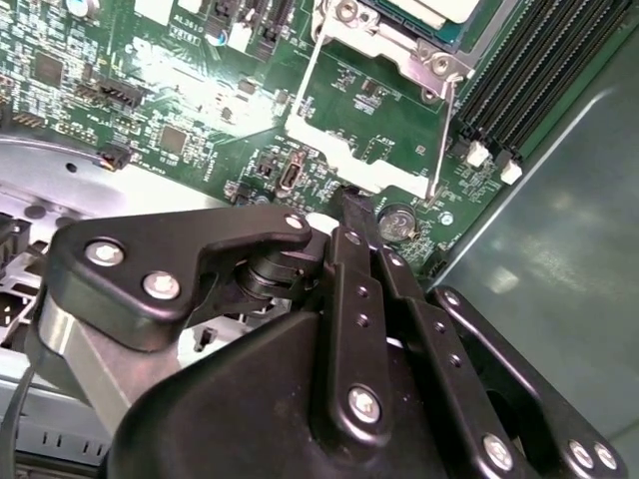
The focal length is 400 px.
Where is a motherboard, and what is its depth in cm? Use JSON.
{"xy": [420, 104], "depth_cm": 18.2}
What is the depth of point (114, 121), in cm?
18.5
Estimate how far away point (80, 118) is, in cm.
18.4
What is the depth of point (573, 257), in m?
0.157
